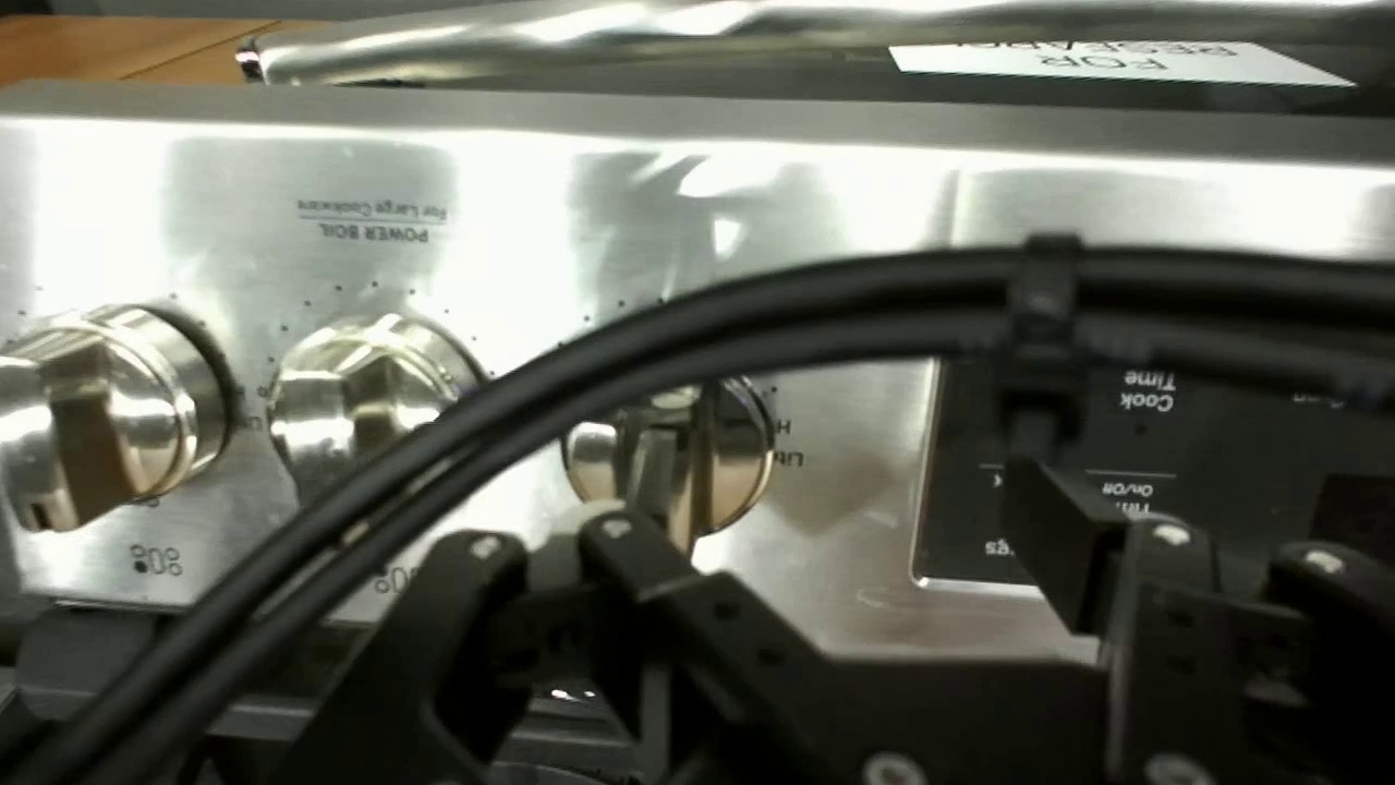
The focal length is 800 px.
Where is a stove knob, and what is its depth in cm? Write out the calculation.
Location: (371, 377)
Edges: (274, 440), (440, 334)
Span in pixels = sqrt((440 - 274)**2 + (440 - 334)**2) = 197 px
Actual span ~ 4.2 cm
Distance = focal length * actual span / span in pixels = 800 * 4.2 / 197 = 17.1 cm
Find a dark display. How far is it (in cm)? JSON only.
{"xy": [1266, 467], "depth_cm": 18.8}
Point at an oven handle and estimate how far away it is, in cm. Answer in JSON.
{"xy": [438, 47], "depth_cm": 27.4}
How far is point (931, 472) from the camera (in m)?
0.195
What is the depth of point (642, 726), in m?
0.097
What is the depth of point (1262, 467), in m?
0.188
